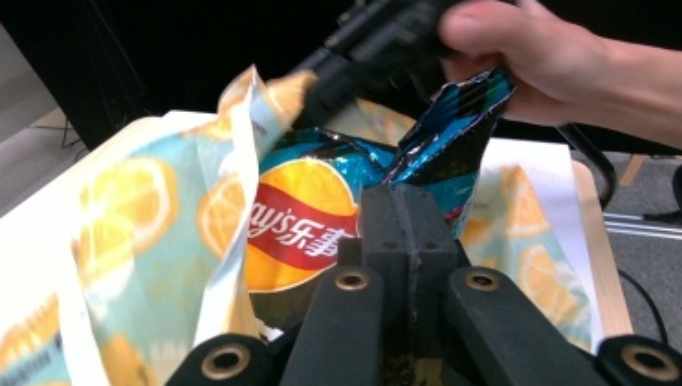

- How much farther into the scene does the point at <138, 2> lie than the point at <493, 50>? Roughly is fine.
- Roughly 1.1 metres farther from the camera.
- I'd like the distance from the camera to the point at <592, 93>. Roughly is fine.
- Maybe 0.2 metres.
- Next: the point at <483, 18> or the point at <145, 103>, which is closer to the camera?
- Pretty sure it's the point at <483, 18>.
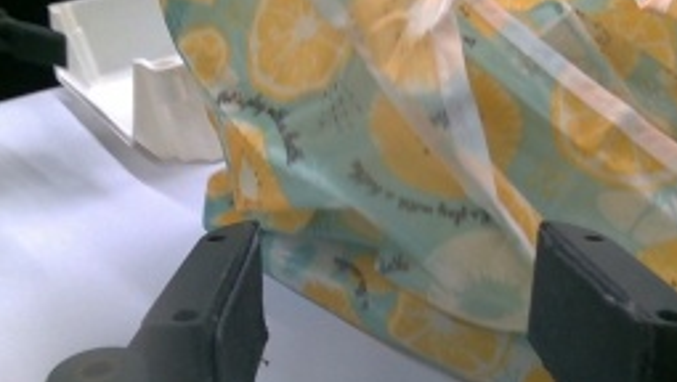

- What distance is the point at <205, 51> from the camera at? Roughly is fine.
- I'd say 0.2 metres.
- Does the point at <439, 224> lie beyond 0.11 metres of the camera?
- Yep
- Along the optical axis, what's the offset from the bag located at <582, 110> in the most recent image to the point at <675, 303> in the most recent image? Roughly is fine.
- Roughly -0.1 metres.
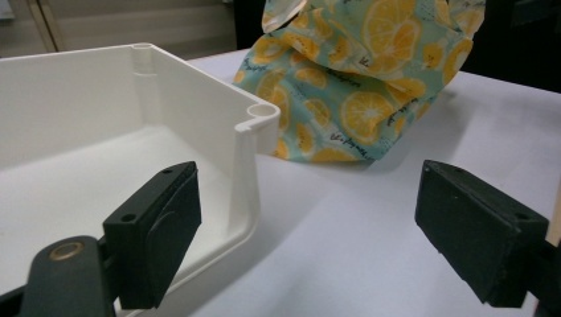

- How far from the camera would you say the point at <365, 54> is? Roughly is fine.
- Around 0.2 metres.
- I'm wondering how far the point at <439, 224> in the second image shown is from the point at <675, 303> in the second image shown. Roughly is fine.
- ~0.1 metres
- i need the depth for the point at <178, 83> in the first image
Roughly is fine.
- I'd estimate 1.4 metres.
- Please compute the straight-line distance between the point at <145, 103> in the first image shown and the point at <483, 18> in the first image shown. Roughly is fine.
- ~1.5 metres
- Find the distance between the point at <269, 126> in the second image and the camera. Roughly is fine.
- Around 0.2 metres.
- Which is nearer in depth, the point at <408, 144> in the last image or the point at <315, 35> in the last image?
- Pretty sure it's the point at <315, 35> in the last image.
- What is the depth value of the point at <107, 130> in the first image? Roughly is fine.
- The depth is 1.4 metres.
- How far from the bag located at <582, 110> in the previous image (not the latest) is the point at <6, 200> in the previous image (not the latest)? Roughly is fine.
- Roughly 0.4 metres.
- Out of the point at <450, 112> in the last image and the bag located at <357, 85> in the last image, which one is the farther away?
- I'd go with the point at <450, 112> in the last image.
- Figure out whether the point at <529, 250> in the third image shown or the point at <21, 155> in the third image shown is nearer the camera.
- The point at <529, 250> in the third image shown is closer to the camera.
